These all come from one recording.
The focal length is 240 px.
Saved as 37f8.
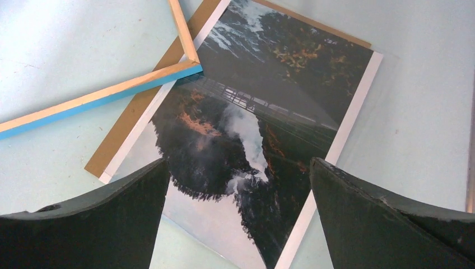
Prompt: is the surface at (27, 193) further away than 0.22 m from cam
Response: Yes

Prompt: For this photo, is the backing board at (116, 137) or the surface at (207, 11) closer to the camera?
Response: The backing board at (116, 137)

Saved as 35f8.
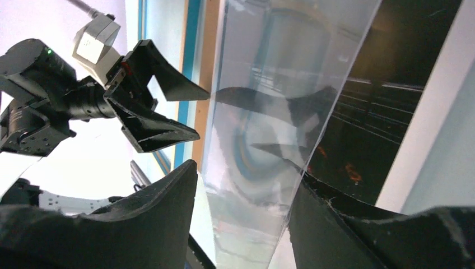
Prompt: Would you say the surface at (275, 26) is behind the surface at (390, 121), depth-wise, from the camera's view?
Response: Yes

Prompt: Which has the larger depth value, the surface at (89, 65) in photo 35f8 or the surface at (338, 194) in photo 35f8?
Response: The surface at (89, 65) in photo 35f8

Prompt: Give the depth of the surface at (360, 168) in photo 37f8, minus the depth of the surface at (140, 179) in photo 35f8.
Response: -0.519 m

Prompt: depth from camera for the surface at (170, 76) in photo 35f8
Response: 0.369 m

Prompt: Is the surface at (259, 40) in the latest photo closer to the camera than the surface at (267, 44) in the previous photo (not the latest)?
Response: Yes

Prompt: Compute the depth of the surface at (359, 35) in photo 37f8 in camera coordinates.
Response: 0.413 m

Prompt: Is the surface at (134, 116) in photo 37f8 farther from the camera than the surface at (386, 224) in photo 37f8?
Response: Yes

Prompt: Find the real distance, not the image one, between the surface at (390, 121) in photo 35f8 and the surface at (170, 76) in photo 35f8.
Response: 0.301 m

